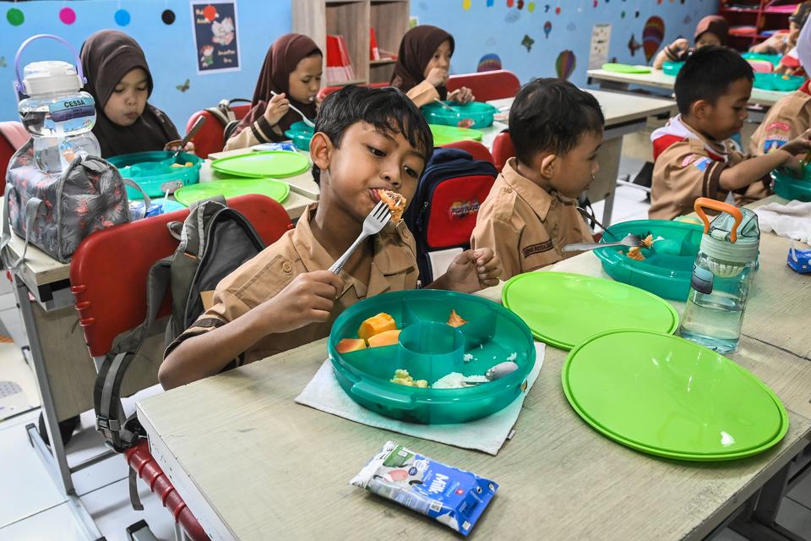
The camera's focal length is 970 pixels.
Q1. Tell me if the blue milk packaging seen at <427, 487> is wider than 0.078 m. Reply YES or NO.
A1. NO

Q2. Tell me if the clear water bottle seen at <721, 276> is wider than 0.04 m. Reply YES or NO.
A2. YES

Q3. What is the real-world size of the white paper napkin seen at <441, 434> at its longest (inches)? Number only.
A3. 8.9

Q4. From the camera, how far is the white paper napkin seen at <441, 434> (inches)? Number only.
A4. 38.5

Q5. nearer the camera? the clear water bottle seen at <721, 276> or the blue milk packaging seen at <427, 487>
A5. blue milk packaging

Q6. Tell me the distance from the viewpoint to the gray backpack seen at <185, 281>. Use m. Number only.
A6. 1.441

